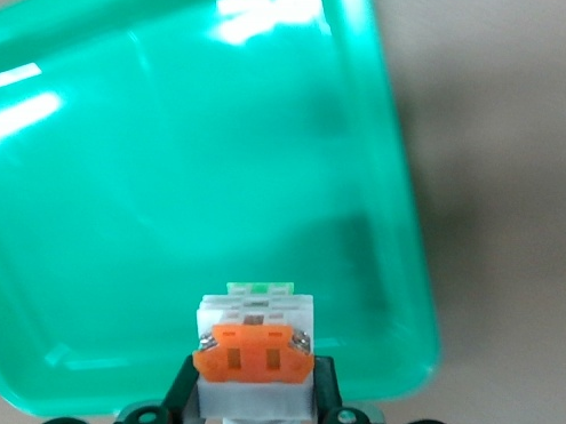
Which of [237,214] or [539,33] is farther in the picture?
[237,214]

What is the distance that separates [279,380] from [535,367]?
206 mm

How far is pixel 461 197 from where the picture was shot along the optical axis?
0.237 meters

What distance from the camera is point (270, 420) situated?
140mm

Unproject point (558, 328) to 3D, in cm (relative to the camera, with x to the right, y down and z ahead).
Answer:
(15.9, 6.7, 25.3)

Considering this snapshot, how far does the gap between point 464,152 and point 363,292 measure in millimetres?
101

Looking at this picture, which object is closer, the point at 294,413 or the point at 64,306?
the point at 294,413

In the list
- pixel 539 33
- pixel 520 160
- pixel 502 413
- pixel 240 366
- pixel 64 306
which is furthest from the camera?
pixel 64 306

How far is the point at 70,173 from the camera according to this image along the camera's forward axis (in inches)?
11.21

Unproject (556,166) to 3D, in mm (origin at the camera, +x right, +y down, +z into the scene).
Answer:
(138, -23, 221)

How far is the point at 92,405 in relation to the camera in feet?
1.037

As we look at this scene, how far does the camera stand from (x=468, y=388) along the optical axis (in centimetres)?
28.1

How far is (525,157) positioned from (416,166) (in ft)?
0.175

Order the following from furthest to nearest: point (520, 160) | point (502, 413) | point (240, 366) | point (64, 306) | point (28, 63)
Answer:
1. point (64, 306)
2. point (502, 413)
3. point (28, 63)
4. point (520, 160)
5. point (240, 366)

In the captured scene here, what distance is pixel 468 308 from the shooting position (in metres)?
0.260

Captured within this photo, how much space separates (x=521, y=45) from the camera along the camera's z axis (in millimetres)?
205

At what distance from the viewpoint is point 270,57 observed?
0.232 m

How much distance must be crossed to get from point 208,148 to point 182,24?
0.221 ft

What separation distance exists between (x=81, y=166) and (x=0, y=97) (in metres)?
0.065

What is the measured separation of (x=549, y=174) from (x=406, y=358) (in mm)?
125

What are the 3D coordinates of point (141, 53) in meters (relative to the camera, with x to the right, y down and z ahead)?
(-0.079, -0.088, 0.246)

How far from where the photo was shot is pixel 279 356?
0.134 m

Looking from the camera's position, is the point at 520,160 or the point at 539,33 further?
the point at 520,160
